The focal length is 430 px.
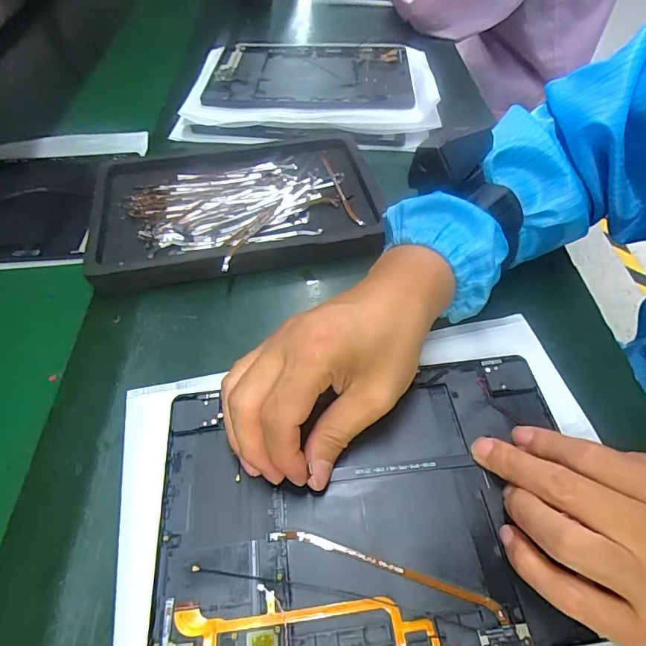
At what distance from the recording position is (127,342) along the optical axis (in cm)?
30.6

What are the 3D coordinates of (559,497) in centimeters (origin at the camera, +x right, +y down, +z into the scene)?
(11.3, 8.4, 20.5)

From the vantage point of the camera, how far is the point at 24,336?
0.347 m

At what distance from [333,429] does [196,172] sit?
295mm

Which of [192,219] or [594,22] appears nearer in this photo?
[192,219]

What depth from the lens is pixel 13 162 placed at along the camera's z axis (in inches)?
18.11

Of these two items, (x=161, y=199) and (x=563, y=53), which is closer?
(x=161, y=199)

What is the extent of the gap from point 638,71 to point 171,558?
1.324 ft

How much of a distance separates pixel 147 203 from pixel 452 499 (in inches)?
13.16

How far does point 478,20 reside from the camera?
62.6 centimetres

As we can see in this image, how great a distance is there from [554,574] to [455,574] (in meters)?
0.047

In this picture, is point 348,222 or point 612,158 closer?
point 612,158

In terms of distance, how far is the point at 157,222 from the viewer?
0.357 metres

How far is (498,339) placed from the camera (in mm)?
304

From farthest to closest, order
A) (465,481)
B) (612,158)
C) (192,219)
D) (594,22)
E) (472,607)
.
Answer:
(594,22), (192,219), (612,158), (465,481), (472,607)

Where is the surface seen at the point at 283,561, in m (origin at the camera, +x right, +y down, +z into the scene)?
(-0.020, 0.124, 0.223)

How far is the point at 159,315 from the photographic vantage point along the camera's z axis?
0.320 meters

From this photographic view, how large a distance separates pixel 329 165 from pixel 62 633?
389 millimetres

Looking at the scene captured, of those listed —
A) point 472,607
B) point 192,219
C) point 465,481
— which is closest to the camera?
point 472,607

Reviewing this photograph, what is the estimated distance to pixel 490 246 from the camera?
0.871ft

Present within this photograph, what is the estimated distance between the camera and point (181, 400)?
0.906ft

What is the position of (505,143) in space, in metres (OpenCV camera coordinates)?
(0.130, -0.128, 0.304)

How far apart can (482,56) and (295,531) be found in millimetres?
919
